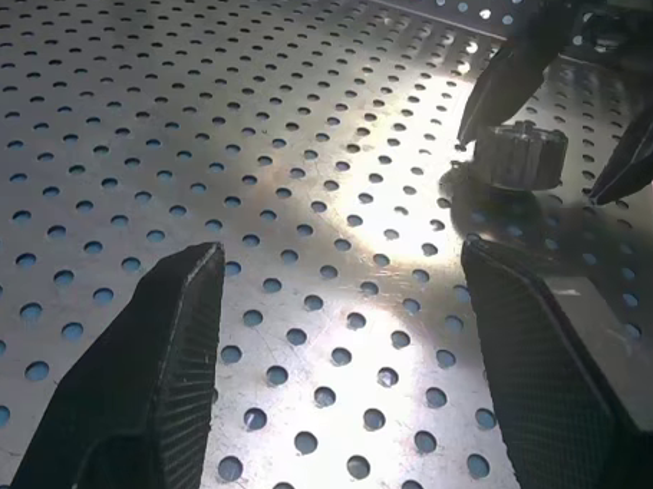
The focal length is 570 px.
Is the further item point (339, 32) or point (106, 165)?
point (339, 32)

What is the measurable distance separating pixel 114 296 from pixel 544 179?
170 mm

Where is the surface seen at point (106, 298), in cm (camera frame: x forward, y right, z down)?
(17.3, -6.9, 1.7)

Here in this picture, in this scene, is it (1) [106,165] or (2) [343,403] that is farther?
(1) [106,165]

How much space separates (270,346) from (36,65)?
18.8 cm

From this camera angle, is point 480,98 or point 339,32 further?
point 339,32

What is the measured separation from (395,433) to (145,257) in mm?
97

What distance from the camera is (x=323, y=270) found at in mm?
198

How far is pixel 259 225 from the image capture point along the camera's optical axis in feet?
0.68

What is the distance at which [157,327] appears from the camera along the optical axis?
7.2cm

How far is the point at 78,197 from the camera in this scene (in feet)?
0.66

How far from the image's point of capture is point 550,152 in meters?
0.23

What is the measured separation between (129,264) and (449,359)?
0.358 ft

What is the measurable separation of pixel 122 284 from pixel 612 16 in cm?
21.6

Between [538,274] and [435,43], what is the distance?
0.961 ft

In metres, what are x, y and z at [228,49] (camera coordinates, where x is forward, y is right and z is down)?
(0.295, -0.053, -0.106)

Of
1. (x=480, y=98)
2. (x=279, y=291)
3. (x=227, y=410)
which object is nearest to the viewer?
(x=227, y=410)

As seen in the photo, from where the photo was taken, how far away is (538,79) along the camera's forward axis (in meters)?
0.25

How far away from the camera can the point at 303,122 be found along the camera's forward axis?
0.26 metres

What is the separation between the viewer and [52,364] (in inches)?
6.04

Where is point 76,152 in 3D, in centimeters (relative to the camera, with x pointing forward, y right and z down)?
(21.6, -10.0, -3.7)

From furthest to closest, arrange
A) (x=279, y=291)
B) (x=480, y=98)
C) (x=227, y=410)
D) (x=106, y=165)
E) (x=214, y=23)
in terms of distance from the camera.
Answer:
(x=214, y=23) > (x=480, y=98) > (x=106, y=165) > (x=279, y=291) > (x=227, y=410)

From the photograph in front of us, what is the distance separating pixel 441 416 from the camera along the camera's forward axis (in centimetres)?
16.8
